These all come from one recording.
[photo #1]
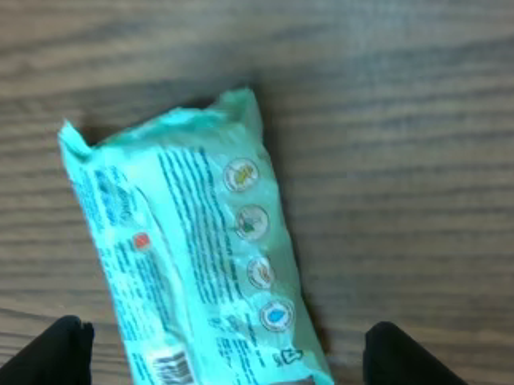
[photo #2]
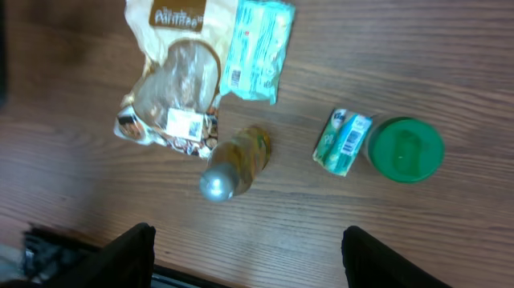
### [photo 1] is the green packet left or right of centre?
left

